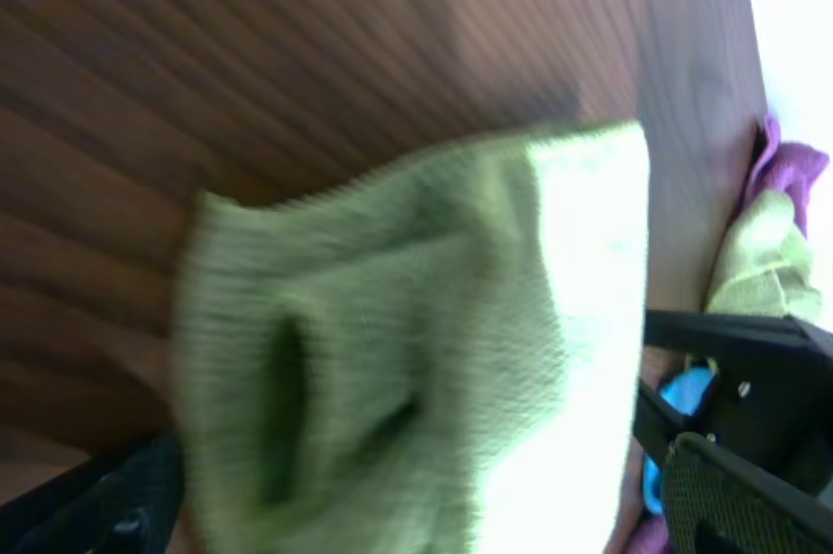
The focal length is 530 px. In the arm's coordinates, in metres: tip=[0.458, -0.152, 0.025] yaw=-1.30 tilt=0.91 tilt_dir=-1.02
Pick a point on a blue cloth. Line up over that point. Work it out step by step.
Blue cloth: at (682, 393)
Where the gripper would land: (367, 437)
Offset right in the picture ≈ 0.321 m
Offset up in the picture ≈ -0.116 m, after correcting for the viewing angle (in raw pixels, the point is above the landing spot)
Picture right, in the arm's axes = (cos(yaw), sin(yaw)) = (cos(-1.30), sin(-1.30)) = (0.267, -0.964)
Picture up, in the arm's axes = (-sin(yaw), cos(yaw)) = (0.964, 0.267)
Move = offset right × picture right + offset up × picture up = 0.321 × (0.267, -0.964) + (-0.116) × (0.964, 0.267) = (-0.026, -0.340) m
New position = tip + move = (0.458, -0.152) + (-0.026, -0.340) = (0.432, -0.492) m
Length of the move = √((-0.026)² + (-0.340)²) = 0.341 m
Lined up before moving (within 0.02 m)? 0.341 ≥ 0.02, so no
